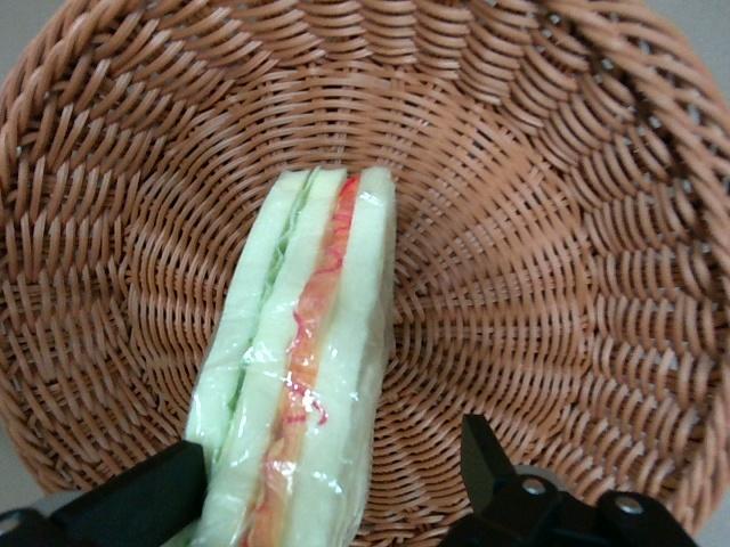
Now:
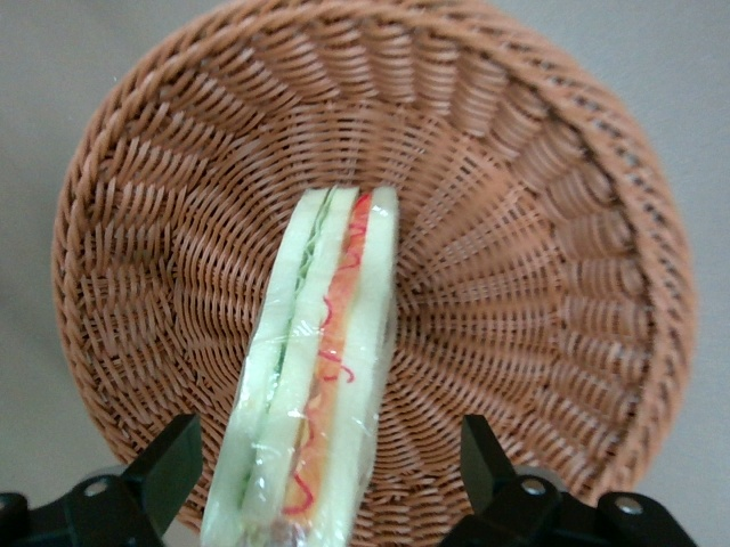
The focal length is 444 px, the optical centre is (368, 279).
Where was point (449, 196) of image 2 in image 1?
[460, 177]
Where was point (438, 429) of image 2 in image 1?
[448, 456]
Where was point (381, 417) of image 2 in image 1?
[380, 443]
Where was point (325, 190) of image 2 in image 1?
[305, 173]
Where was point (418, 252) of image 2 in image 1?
[422, 245]
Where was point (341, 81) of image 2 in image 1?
[326, 36]
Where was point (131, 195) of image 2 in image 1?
[66, 183]
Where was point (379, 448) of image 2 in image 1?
[377, 480]
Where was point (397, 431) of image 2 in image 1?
[399, 459]
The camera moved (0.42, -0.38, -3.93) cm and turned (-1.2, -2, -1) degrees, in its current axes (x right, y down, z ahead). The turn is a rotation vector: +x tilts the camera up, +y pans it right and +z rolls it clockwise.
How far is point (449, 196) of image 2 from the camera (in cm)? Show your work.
Match in image 1: (460, 177)
Lens distortion: small
Without the rotation = (460, 177) rotated by (1.2, 2, 1) degrees = (479, 168)
Parallax in x = 479 - 449 = 30 px
Pixels from centre = 479 - 368 = 111 px
Depth = (focal length * move right - pixels from centre * move ahead) / parallax = (444 * 0.42 - 111 * (-3.93)) / 30 = (186.48 - (-436.23)) / 30 = 622.71 / 30 = 20.8 cm
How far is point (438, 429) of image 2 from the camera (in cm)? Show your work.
Match in image 1: (448, 456)
Lens distortion: small
Without the rotation = (448, 456) rotated by (1.2, 2, 1) degrees = (460, 448)
Parallax in x = 460 - 438 = 22 px
Pixels from centre = 460 - 368 = 92 px
Depth = (focal length * move right - pixels from centre * move ahead) / parallax = (444 * 0.42 - 92 * (-3.93)) / 22 = (186.48 - (-361.56)) / 22 = 548.04 / 22 = 24.9 cm
